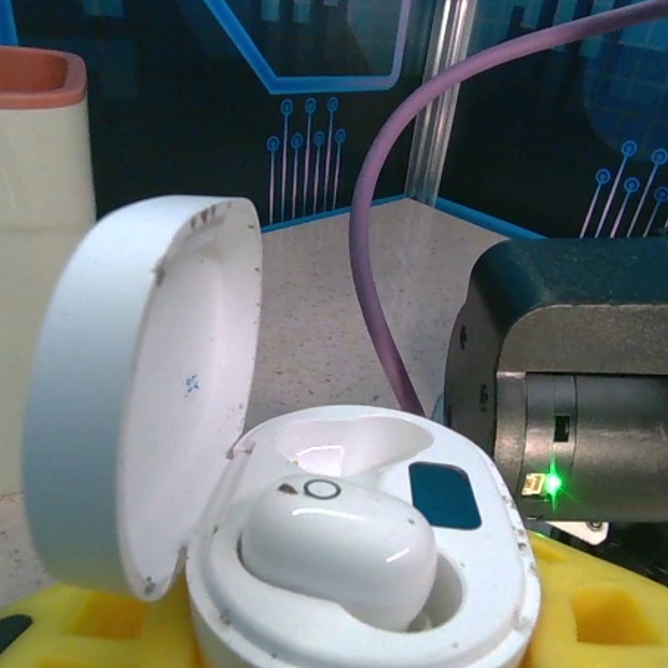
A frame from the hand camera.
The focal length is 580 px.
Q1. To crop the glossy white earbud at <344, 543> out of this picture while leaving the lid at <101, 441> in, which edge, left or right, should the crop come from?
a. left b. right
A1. b. right

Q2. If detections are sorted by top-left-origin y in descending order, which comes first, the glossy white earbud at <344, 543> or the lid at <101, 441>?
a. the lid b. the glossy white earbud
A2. b. the glossy white earbud

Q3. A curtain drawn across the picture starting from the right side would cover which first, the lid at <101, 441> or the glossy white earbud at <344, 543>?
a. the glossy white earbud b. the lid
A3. a. the glossy white earbud

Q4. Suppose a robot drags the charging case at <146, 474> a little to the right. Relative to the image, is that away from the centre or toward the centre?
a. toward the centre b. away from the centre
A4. a. toward the centre

